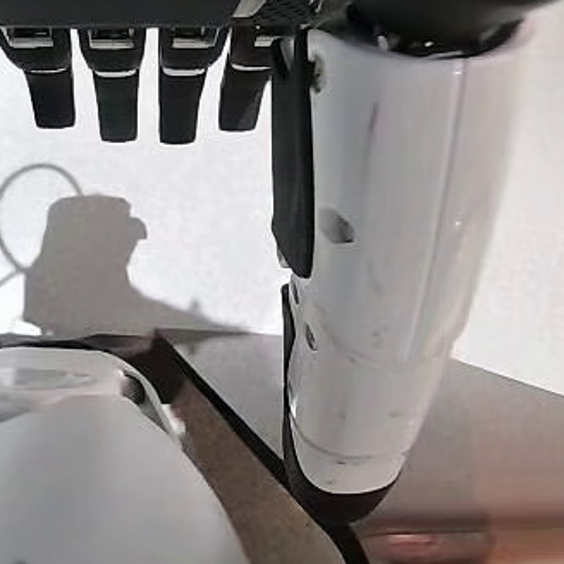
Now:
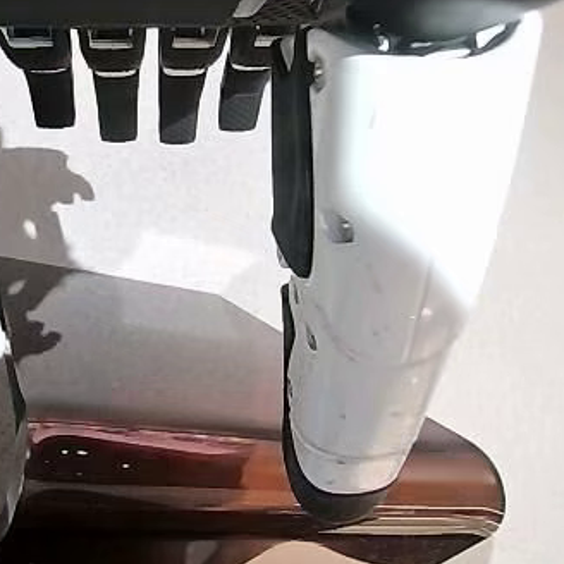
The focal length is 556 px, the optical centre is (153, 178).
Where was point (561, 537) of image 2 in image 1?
out of view
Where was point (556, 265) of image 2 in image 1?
out of view
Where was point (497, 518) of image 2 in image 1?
out of view
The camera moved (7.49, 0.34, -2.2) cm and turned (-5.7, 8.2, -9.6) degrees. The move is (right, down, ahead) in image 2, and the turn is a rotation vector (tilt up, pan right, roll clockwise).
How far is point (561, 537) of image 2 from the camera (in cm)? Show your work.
In image 1: out of view, so can't triangulate
Depth ≈ 79.1 cm
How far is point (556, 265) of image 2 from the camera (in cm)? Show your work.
In image 1: out of view, so can't triangulate
Depth ≈ 86.0 cm
